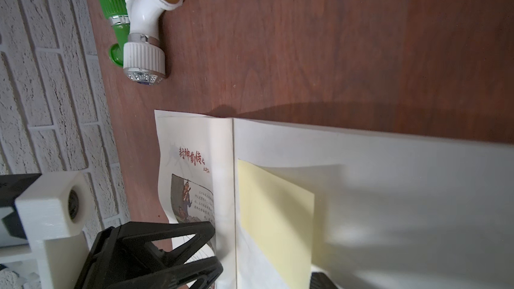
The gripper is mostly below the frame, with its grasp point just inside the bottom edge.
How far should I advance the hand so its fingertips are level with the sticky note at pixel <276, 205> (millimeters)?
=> About 43 millimeters along the axis.
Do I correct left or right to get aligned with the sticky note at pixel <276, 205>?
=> The answer is right.
